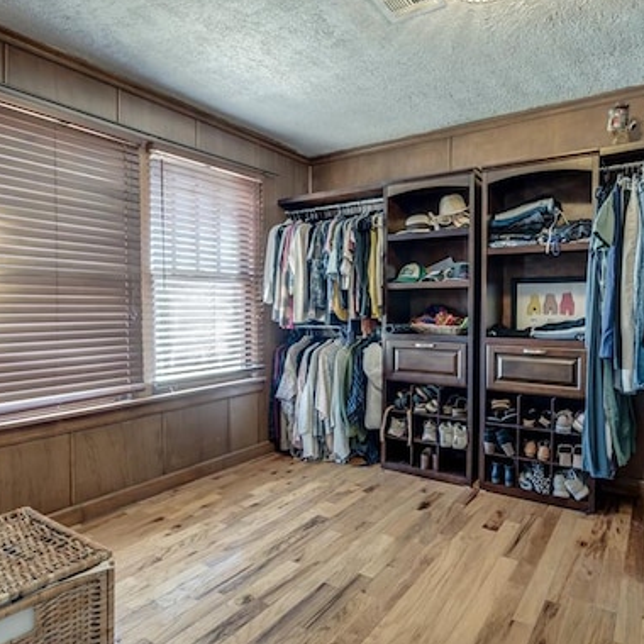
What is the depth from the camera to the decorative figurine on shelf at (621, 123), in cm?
275.4
